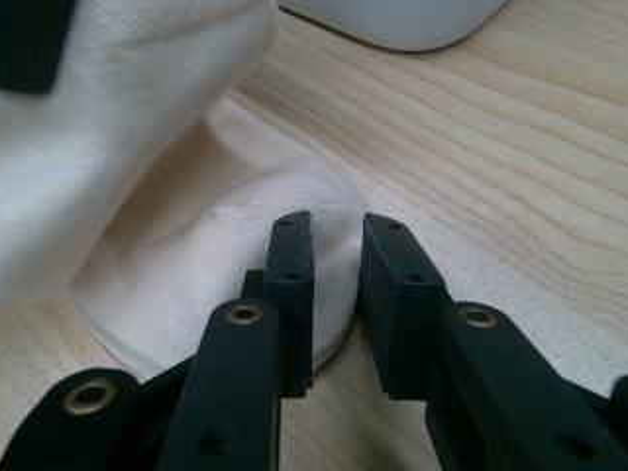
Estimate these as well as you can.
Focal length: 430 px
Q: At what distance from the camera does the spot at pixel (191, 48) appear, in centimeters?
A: I'd estimate 8.2 centimeters.
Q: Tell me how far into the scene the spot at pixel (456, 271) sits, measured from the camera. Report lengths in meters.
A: I'd estimate 0.112 meters.
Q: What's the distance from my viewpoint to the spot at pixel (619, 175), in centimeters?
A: That's 12.1 centimeters.
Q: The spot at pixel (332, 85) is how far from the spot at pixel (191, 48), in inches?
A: 3.0 inches or so.
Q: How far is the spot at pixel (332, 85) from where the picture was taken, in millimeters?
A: The camera is 151 millimeters from the spot at pixel (332, 85).
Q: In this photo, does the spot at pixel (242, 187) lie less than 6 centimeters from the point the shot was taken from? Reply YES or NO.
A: NO
